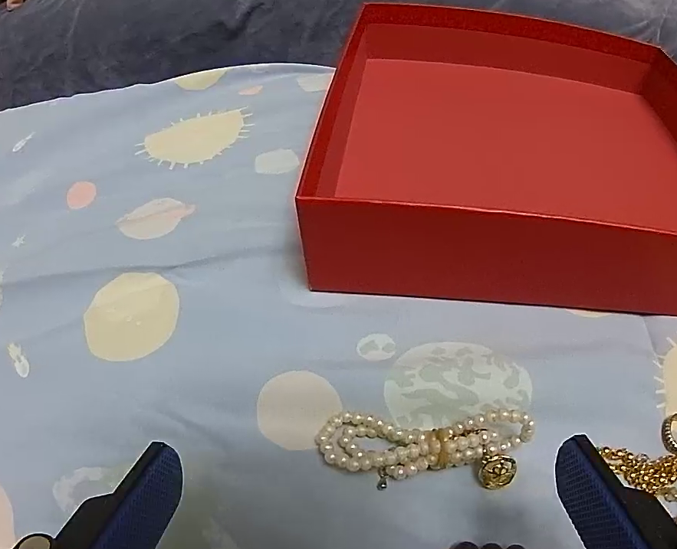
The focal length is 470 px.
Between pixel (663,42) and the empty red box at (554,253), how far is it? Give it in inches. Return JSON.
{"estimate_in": 29.3}
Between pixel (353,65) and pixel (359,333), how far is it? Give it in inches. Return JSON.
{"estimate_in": 7.2}
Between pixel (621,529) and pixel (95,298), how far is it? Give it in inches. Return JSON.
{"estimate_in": 8.3}
